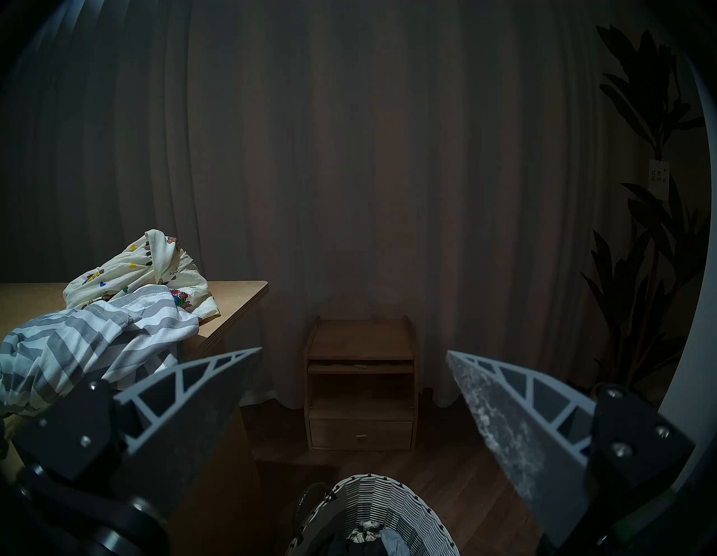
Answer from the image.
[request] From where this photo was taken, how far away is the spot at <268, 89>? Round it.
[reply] about 90 cm
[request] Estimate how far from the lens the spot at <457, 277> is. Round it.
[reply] about 104 cm
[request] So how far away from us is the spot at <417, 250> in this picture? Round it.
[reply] about 106 cm
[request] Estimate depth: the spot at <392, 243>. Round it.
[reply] about 106 cm
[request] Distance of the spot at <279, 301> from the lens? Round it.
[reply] about 112 cm
